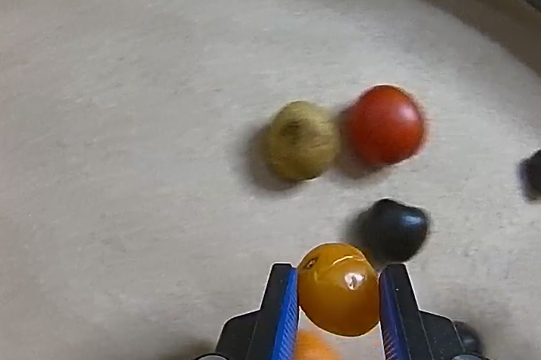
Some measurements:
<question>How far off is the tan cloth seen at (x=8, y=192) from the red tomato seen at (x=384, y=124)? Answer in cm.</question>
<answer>roughly 13.9 cm</answer>
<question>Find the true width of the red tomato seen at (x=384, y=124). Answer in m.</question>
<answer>Close to 0.029 m.</answer>
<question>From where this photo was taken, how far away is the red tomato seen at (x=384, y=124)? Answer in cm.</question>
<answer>Roughly 17.2 cm from the viewpoint.</answer>
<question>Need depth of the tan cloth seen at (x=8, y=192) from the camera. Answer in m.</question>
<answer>Close to 0.129 m.</answer>
